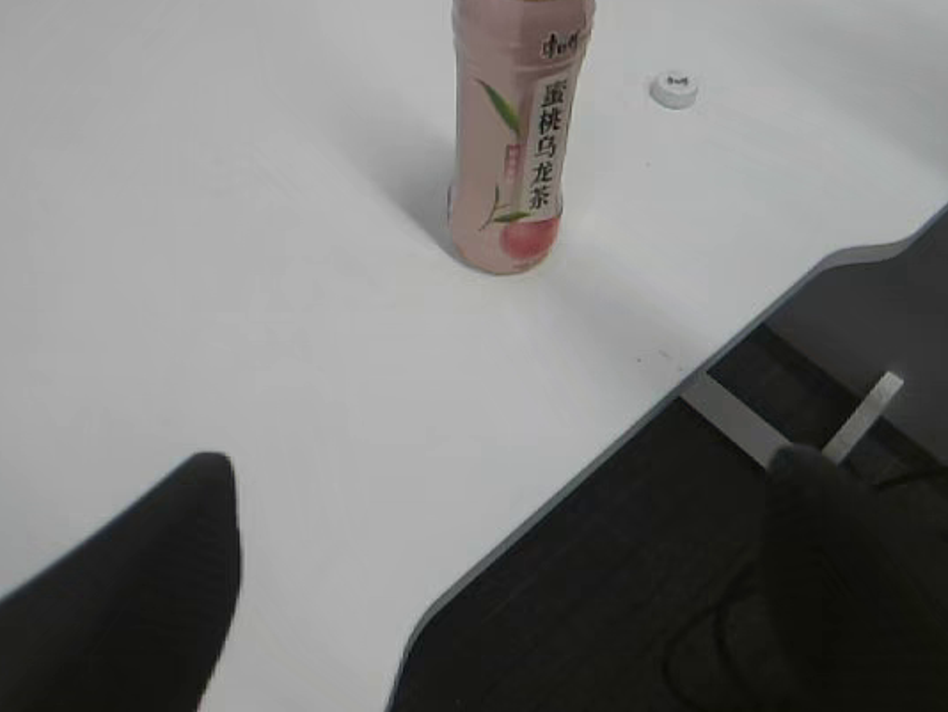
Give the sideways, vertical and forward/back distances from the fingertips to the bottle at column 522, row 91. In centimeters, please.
right: 1.3cm, up: 0.8cm, forward: 27.6cm
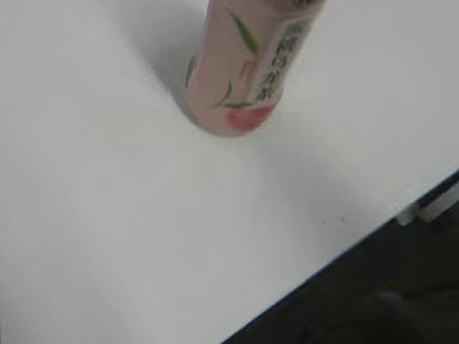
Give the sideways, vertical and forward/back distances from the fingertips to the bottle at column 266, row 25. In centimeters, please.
right: 4.3cm, up: 3.4cm, forward: 19.4cm
